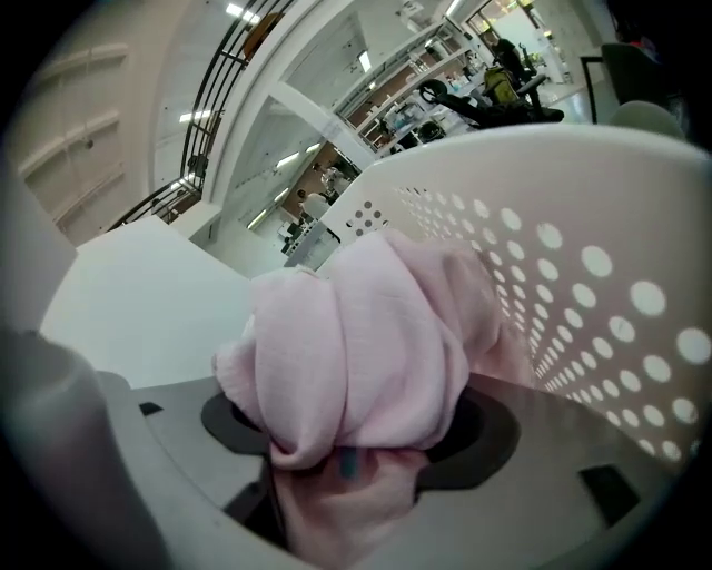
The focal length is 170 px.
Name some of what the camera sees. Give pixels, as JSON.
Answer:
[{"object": "basket wall", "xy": [579, 246]}, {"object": "pink clothes", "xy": [356, 335]}]

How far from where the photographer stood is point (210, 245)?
3415 millimetres

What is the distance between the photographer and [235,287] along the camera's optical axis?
1136 millimetres

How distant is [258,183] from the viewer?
3861 mm

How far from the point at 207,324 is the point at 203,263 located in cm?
52.0

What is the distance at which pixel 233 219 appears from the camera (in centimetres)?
395.2

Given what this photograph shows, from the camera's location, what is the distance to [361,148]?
5.954ft

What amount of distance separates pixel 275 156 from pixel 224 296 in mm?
4336

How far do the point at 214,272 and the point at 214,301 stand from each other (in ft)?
0.86

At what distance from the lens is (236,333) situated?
3.100 ft

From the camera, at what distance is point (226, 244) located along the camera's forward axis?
3.71 m

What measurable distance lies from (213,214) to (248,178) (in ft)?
4.40

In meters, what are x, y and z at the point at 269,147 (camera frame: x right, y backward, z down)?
(-1.936, -2.962, -3.036)

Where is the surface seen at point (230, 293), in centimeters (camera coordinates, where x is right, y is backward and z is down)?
(-92.7, -108.4, 8.7)

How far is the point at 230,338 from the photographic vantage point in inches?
35.40
